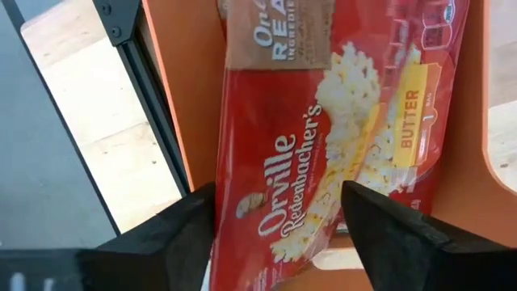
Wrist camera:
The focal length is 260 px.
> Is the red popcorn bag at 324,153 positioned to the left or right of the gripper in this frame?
Right.
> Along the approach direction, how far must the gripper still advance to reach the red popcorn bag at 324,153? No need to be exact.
2 cm.
